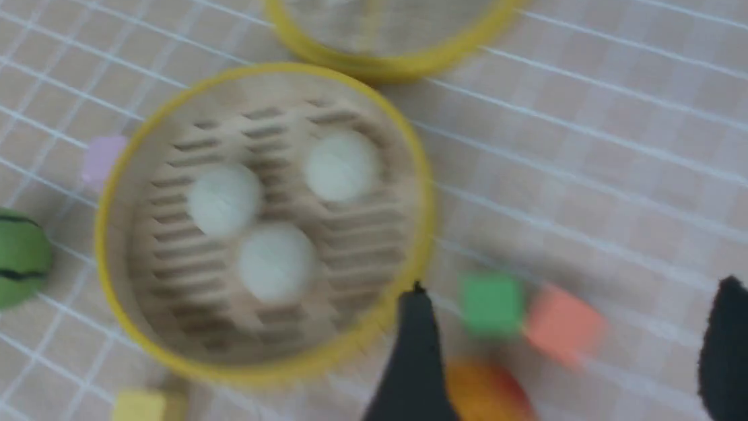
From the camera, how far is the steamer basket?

408 millimetres

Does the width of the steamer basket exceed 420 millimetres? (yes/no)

no

